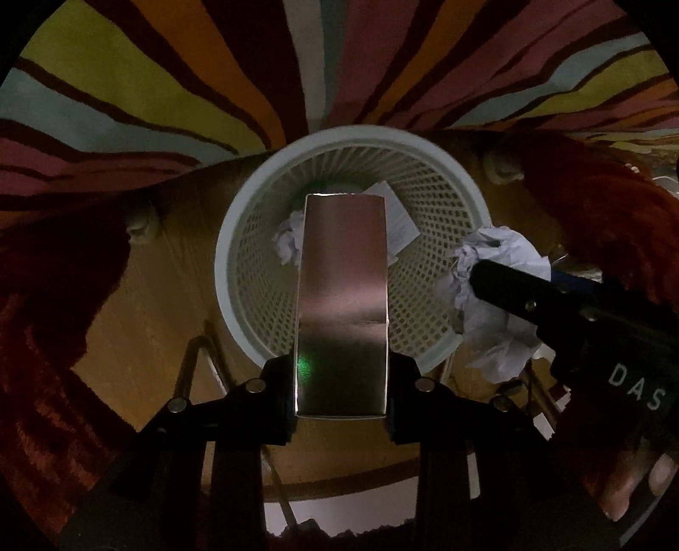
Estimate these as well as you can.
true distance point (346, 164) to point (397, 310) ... 189 millimeters.
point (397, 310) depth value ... 329 millimeters.
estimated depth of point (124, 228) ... 236 millimeters.
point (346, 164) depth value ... 249 millimeters.
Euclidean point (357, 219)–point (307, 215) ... 18 millimeters.
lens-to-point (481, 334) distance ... 104 millimeters.
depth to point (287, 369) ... 86 millimeters.
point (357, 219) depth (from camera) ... 90 millimeters.
